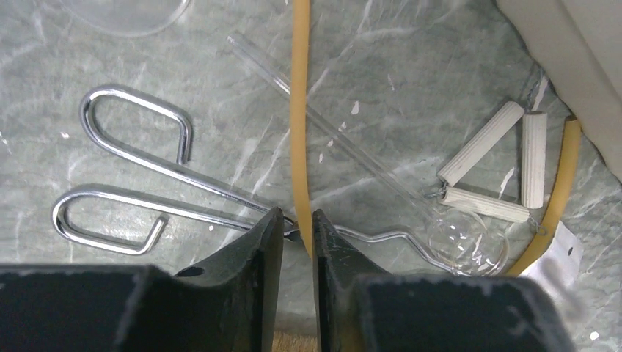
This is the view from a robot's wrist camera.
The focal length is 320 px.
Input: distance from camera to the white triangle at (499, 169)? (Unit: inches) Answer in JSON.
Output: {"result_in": 7.1}
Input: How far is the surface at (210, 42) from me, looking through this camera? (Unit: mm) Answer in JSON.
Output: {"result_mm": 145}
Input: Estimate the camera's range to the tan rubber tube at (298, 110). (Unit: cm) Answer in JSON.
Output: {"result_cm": 15.3}
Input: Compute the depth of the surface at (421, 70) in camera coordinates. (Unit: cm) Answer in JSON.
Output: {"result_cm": 16.2}
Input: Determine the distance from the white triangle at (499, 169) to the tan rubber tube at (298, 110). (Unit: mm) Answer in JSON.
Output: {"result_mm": 121}
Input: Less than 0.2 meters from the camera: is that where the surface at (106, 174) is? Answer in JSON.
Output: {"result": true}
